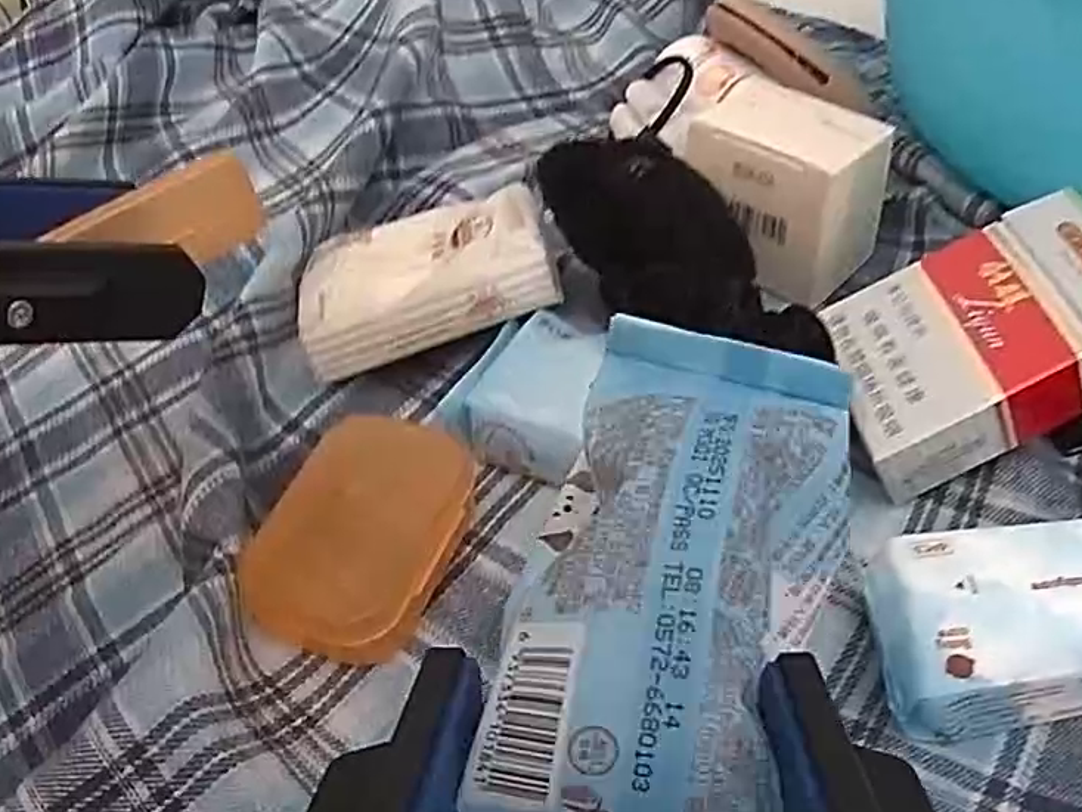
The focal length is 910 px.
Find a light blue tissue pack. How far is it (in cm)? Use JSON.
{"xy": [617, 793], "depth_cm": 9.8}
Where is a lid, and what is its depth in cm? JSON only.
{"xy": [338, 573], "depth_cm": 19.3}
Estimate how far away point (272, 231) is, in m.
0.305
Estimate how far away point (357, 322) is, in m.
0.240
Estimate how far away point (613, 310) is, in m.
0.231
